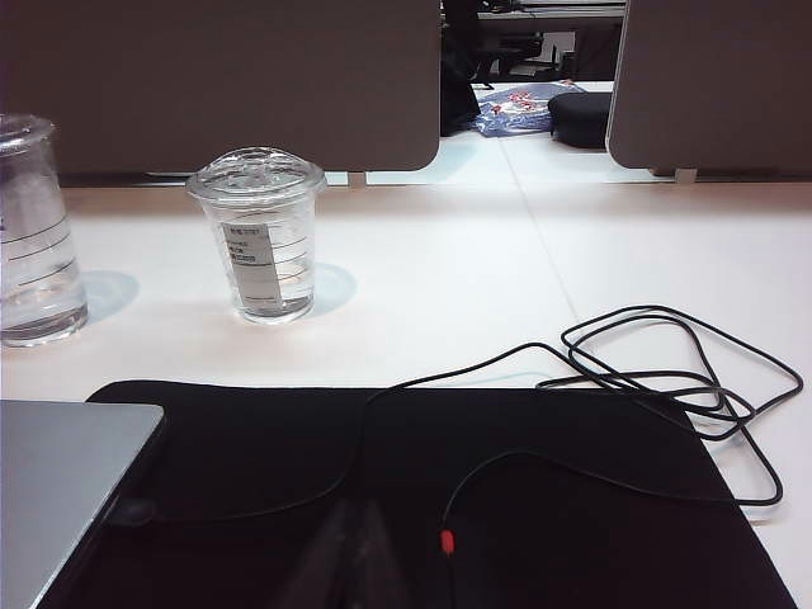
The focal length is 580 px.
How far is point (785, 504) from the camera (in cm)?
28.6
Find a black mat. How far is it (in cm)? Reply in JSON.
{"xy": [508, 509], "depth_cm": 27.9}
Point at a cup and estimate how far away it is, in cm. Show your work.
Position in the image: (32, 242)
Edge pixels: (43, 119), (43, 341)
Size in the image = 341 - 119 = 222 px
Real size ≈ 15.5 cm
Distance = focal length × real size / size in the image = 580 × 15.5 / 222 = 40.5 cm
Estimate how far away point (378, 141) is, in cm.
68.1
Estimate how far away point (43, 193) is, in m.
0.387
